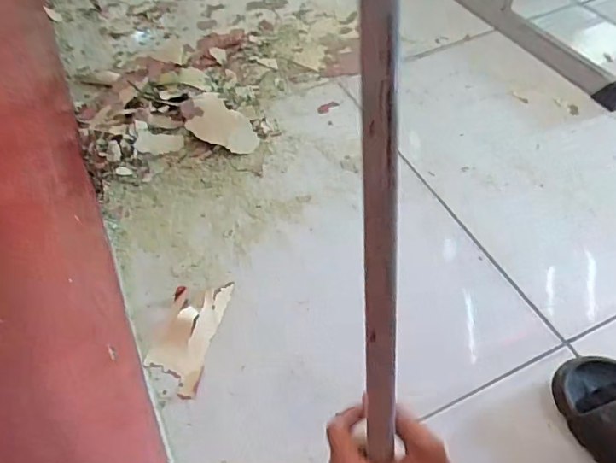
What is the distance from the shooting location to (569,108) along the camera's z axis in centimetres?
84.4

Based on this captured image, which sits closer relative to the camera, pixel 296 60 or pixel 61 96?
pixel 61 96

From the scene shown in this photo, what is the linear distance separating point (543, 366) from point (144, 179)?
24.38 inches

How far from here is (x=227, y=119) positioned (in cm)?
81.8

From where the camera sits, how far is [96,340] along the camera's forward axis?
0.592 meters

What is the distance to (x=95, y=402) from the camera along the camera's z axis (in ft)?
1.764

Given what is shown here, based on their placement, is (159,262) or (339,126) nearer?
(159,262)

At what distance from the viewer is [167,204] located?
748mm

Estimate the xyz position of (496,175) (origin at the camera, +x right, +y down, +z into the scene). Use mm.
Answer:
(292, -87, 753)

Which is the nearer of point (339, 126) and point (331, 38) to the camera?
point (339, 126)

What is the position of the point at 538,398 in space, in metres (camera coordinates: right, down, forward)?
(0.260, 0.188, 0.547)

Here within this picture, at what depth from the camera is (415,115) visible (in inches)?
33.30

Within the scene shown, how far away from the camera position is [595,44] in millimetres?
1156

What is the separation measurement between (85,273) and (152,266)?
0.084 metres

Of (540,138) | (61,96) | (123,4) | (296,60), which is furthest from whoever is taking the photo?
(123,4)

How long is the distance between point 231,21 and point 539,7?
0.665 metres

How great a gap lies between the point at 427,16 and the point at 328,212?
581 millimetres

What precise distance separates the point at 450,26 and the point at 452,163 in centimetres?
40.6

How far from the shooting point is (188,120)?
32.12 inches

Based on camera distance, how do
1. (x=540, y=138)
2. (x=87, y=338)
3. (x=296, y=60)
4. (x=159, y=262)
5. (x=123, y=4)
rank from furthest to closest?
(x=123, y=4), (x=296, y=60), (x=540, y=138), (x=159, y=262), (x=87, y=338)

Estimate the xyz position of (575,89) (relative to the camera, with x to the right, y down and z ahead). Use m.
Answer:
(0.478, -0.254, 0.867)

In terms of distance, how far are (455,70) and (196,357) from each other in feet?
2.371

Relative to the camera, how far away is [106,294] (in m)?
0.639
